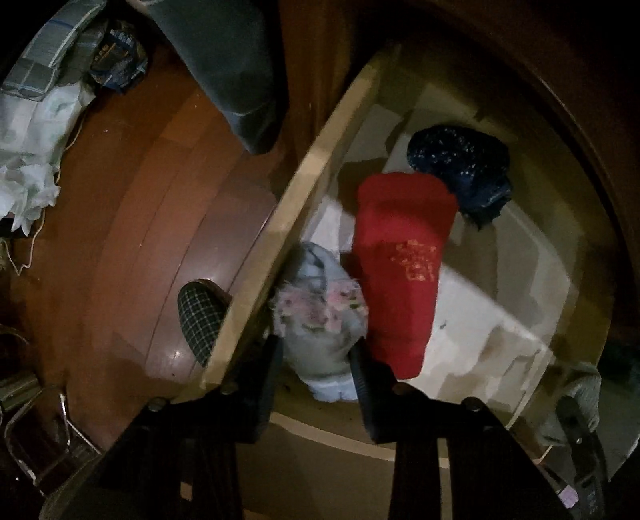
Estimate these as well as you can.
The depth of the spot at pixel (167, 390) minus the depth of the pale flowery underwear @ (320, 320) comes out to 14.1 inches.
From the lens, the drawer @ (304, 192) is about 4.0 inches away.
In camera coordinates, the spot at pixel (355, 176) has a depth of 6.6 inches.
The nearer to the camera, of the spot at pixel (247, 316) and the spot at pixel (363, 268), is the spot at pixel (247, 316).
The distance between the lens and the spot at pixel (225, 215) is 17.1 inches.
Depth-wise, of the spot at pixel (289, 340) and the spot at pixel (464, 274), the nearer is the spot at pixel (289, 340).
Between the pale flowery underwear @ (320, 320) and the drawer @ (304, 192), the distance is 2.2 inches.
